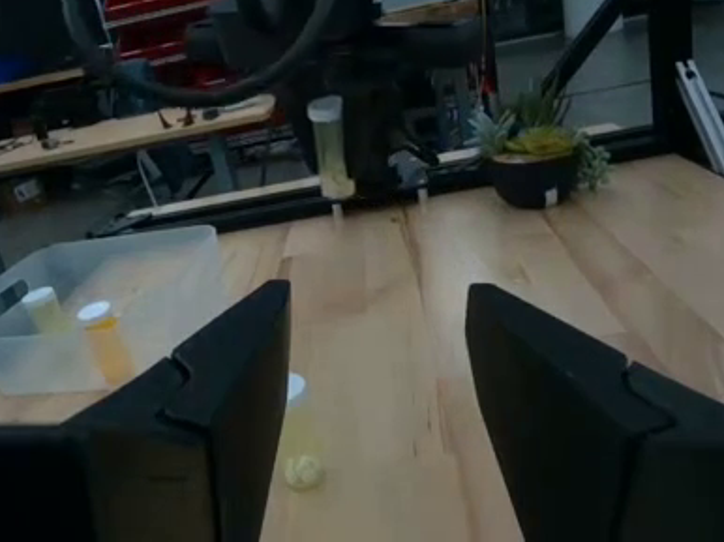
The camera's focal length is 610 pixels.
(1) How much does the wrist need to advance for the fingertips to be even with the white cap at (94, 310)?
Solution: 31.7 cm.
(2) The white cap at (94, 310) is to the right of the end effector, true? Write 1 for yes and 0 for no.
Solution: 0
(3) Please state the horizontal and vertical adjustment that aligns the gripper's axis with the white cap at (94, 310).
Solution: Left by 19.7 cm / down by 17.7 cm.
